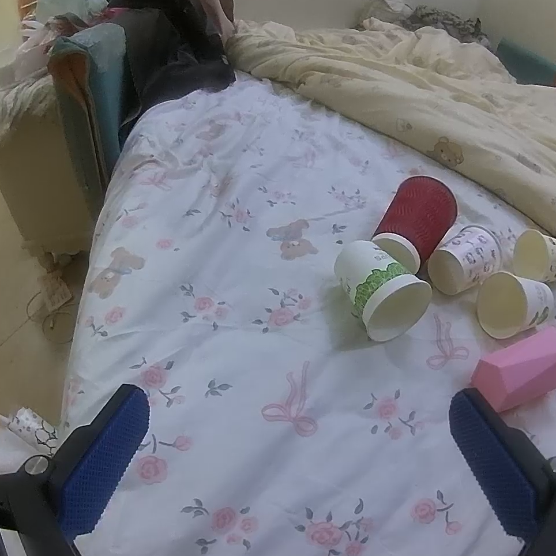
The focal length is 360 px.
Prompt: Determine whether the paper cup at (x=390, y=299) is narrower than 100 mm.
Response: yep

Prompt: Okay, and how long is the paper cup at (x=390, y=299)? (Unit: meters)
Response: 0.098 m

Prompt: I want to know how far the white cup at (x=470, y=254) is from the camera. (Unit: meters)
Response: 0.348 m

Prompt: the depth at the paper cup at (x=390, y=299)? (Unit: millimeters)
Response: 292 mm

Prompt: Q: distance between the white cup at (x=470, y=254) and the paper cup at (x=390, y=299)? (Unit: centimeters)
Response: 12.9 cm

